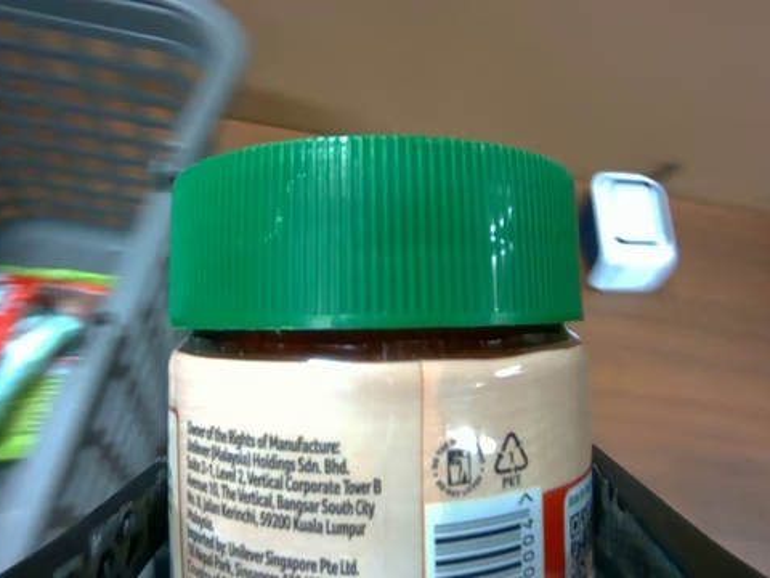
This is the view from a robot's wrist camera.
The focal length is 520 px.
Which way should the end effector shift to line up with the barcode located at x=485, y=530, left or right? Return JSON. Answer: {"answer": "right"}
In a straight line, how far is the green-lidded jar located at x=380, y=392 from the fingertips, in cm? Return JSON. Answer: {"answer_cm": 4.1}
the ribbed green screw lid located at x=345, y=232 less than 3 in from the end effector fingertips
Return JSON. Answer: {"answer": true}
